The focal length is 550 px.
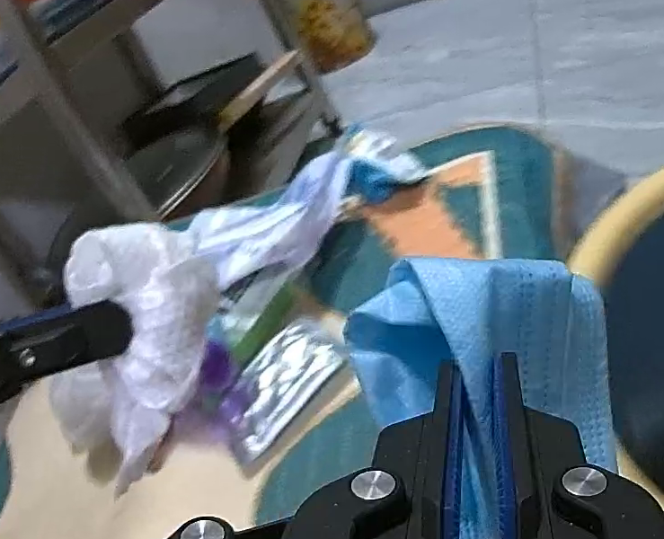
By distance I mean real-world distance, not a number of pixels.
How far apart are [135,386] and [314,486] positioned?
5.23 inches

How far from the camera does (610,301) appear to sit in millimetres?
252

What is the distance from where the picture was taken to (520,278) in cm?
12.5

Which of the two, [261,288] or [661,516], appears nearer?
[661,516]

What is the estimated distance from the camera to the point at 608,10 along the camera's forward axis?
1.024m

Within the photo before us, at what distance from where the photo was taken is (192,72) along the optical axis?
1.255 metres

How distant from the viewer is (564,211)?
0.396 m

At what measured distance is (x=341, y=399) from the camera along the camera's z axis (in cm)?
31.2

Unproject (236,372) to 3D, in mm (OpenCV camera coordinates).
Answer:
(-64, 67, 357)

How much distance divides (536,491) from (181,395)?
0.445 feet

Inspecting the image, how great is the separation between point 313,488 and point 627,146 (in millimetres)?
656

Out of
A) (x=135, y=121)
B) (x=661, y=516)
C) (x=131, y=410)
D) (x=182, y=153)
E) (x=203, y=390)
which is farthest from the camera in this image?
(x=135, y=121)

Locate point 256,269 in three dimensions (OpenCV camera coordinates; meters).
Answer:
(-0.050, 0.000, 0.361)

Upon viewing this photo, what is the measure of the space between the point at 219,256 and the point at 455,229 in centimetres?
17.2

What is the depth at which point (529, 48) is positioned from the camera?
1.036 meters

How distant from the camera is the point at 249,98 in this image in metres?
0.867

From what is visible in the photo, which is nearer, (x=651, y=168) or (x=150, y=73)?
(x=651, y=168)

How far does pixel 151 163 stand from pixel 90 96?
13.86 inches

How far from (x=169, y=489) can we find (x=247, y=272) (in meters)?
0.151

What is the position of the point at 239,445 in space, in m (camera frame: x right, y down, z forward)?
(-0.059, 0.103, 0.318)

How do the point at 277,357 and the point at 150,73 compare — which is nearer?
the point at 277,357

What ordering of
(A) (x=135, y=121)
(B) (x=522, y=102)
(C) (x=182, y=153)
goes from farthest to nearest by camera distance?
(A) (x=135, y=121) → (B) (x=522, y=102) → (C) (x=182, y=153)

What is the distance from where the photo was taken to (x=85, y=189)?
3.188ft
